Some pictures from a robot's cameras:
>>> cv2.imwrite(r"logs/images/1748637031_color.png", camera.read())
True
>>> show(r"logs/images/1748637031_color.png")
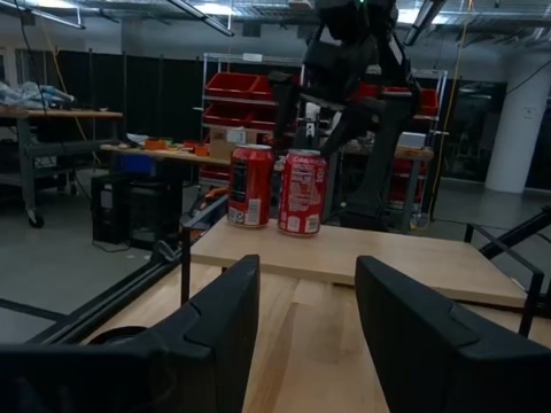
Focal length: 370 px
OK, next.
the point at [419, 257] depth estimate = 0.5 meters
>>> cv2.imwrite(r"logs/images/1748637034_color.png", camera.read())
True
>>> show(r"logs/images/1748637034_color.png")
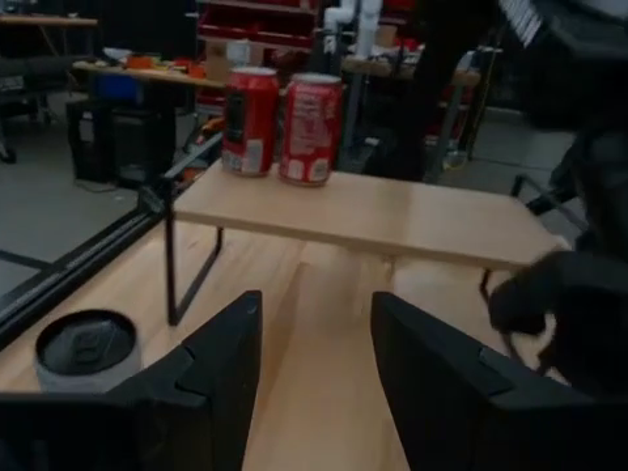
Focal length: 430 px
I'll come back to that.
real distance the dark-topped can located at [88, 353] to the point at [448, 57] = 0.5 meters
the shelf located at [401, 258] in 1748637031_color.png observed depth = 0.5 meters
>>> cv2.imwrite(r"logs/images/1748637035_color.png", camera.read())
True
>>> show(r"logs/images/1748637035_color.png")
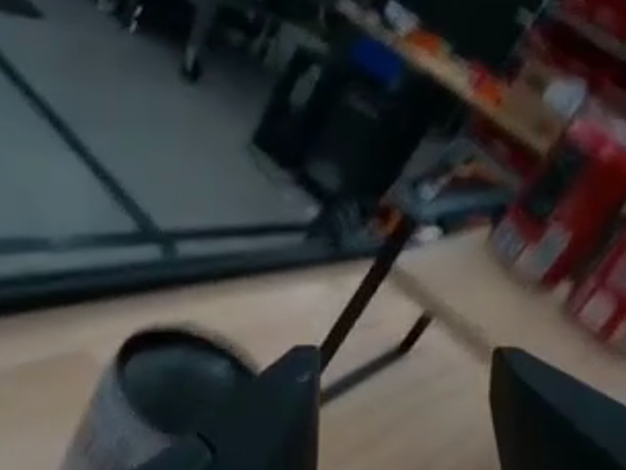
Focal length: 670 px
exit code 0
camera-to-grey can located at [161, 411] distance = 0.2 meters
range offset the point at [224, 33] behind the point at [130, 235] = 1.9 meters
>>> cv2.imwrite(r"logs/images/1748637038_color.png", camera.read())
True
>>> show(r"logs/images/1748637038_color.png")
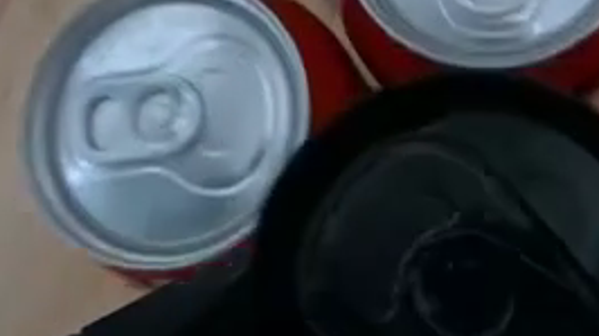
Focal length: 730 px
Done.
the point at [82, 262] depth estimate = 0.3 meters
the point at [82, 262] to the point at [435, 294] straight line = 0.2 meters
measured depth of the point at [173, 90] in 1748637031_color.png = 4.6 meters
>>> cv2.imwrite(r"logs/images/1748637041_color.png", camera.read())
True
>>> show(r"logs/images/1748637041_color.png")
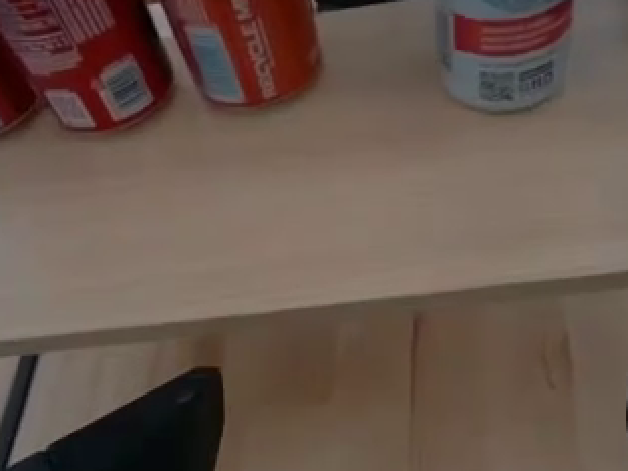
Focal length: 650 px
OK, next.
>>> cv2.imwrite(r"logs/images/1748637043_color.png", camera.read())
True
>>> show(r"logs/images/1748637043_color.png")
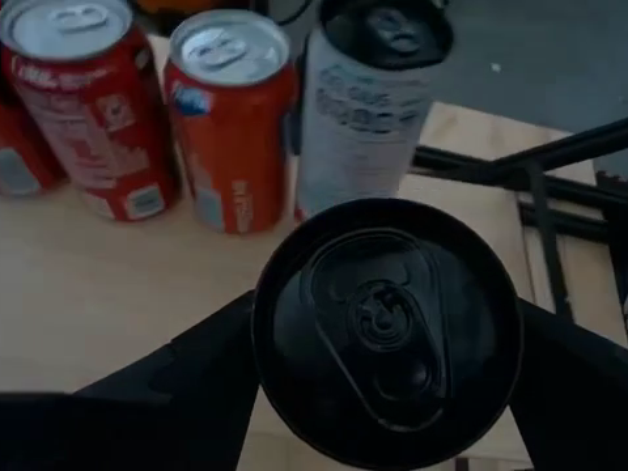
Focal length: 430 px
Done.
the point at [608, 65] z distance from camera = 2.3 meters
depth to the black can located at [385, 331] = 0.1 meters
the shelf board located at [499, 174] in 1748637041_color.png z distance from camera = 0.3 meters
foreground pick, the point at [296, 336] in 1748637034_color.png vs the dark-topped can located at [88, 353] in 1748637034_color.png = The dark-topped can located at [88, 353] in 1748637034_color.png
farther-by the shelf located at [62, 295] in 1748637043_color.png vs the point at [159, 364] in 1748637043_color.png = 0.2 meters
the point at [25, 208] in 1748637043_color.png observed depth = 0.3 meters
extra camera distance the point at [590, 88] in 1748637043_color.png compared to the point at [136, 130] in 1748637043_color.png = 1.9 meters
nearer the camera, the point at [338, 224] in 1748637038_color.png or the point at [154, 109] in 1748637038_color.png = The point at [338, 224] in 1748637038_color.png
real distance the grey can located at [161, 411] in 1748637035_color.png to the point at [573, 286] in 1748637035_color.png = 0.4 meters
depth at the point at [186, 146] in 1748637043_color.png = 0.2 meters
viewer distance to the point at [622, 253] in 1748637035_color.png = 0.4 meters
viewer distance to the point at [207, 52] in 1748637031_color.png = 4.9 meters
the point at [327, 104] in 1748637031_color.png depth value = 0.5 meters
